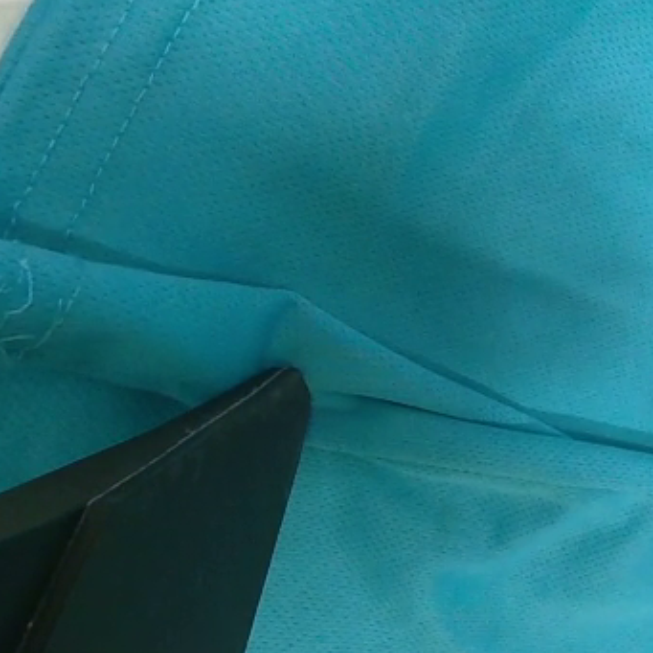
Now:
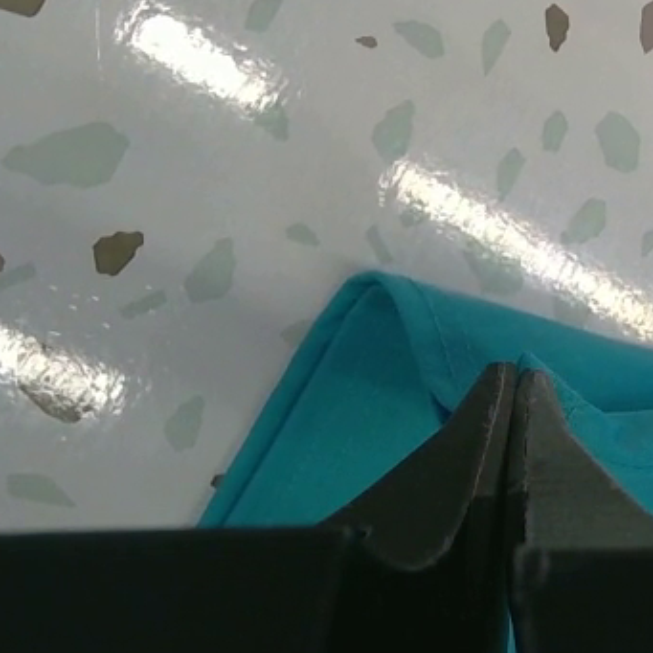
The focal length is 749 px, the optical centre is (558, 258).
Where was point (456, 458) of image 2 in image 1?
on the gripper
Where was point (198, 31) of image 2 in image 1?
out of view
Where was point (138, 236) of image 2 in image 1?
out of view
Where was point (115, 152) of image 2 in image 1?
out of view
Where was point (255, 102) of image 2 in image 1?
out of view
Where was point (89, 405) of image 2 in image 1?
out of view
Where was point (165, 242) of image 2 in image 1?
out of view
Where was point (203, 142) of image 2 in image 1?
out of view
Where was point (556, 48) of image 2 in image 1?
out of view
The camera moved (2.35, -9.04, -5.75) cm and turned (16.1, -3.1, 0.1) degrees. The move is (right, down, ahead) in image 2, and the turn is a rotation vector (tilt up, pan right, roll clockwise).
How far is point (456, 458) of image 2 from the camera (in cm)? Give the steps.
In image 1: it moves with the camera, so can't triangulate
Depth ≈ 9.5 cm
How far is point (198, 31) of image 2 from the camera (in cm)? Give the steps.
In image 1: out of view, so can't triangulate
Depth ≈ 17.7 cm
